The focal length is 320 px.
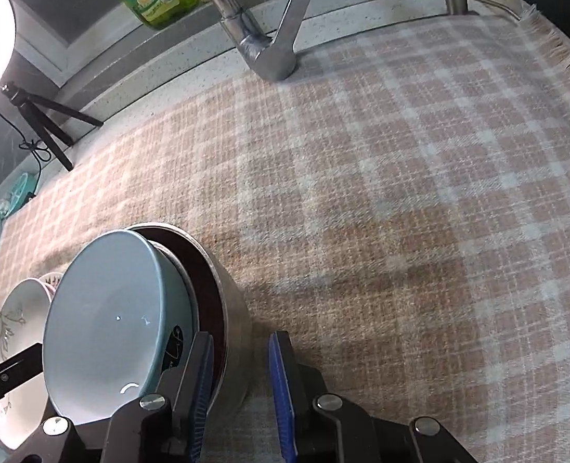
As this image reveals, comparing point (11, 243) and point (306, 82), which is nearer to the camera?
point (306, 82)

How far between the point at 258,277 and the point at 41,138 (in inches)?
19.20

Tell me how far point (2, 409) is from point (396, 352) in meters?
0.39

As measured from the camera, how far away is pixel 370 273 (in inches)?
7.67

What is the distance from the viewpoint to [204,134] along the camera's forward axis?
1.018ft

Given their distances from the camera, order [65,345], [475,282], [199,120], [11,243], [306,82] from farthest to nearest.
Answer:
[11,243], [199,120], [306,82], [475,282], [65,345]

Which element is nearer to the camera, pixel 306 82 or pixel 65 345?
pixel 65 345

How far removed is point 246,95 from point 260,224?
158 millimetres

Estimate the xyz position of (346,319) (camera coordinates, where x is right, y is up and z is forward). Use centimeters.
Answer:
(3.8, -5.3, 18.8)

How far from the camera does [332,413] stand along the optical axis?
7.1 centimetres

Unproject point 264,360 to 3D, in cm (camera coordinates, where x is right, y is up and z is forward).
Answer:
(-1.2, -8.2, 19.3)

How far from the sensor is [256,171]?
0.857 ft

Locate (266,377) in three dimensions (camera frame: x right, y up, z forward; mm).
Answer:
(-10, -92, 187)

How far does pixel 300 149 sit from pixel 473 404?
21.9 cm

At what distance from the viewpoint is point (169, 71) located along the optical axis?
45.8 cm

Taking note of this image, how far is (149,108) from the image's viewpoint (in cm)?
45.9

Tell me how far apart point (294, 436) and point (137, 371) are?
0.09m

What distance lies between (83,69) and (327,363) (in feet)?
2.19

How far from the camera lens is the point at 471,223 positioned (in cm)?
18.4

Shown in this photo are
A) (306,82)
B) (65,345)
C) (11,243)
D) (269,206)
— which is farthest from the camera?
(11,243)

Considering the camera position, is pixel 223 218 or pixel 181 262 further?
pixel 223 218

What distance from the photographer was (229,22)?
28.2cm

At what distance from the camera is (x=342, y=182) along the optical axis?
22.9cm
